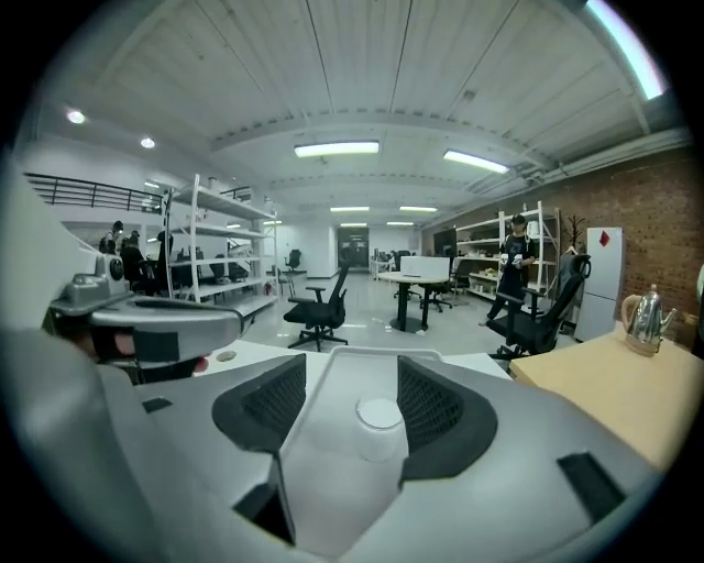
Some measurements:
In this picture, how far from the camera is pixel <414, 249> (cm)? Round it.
549
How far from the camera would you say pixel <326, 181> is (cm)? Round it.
350
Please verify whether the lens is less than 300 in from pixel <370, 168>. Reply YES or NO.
YES.
